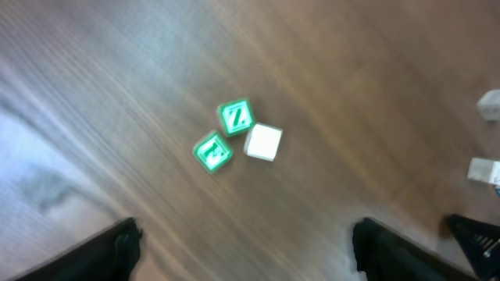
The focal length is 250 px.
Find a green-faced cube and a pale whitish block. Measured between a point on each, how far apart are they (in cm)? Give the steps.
Green-faced cube: at (212, 151), depth ≈ 25.1 cm
Pale whitish block: at (264, 135), depth ≈ 26.0 cm
Gap in the image plane ≈ 5.4 cm
Depth gap = 26.0 - 25.1 = 0.9 cm
Total distance = √(gap in the image plane² + depth gap²) = √(5.4² + 0.9²) = 5.5 cm
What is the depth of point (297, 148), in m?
0.300
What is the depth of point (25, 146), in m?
0.248
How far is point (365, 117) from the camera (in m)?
0.313
